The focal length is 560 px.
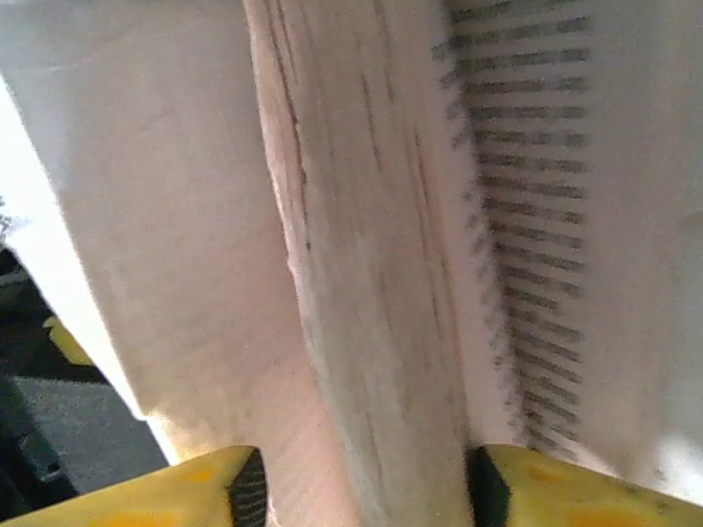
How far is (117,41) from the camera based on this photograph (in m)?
0.088

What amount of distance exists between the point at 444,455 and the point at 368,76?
0.198 ft

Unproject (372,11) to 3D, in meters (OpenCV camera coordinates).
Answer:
(0.003, -0.036, 0.078)

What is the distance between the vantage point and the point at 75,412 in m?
0.121

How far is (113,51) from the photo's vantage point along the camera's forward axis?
88 millimetres

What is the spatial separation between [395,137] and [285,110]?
0.055 feet

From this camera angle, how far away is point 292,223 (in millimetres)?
82

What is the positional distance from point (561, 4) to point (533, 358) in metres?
0.066

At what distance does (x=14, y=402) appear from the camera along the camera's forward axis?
0.125 metres

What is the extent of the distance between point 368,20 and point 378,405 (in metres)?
0.058

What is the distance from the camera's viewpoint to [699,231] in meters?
0.081

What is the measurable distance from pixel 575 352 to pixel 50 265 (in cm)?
9.8

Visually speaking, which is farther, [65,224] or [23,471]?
[23,471]

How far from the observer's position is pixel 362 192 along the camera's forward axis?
81mm

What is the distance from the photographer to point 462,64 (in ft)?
0.346

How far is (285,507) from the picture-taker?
0.370ft

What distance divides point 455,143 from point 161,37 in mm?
53

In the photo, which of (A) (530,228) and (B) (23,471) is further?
(B) (23,471)

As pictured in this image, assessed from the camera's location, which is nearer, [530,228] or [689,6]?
[689,6]

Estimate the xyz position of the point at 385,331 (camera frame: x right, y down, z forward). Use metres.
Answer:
(0.005, 0.010, 0.085)

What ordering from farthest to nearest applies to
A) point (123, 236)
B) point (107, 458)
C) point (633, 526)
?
point (107, 458), point (123, 236), point (633, 526)

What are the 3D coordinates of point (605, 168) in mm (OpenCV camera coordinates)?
(42, -16, 90)

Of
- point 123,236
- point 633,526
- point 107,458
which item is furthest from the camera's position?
point 107,458
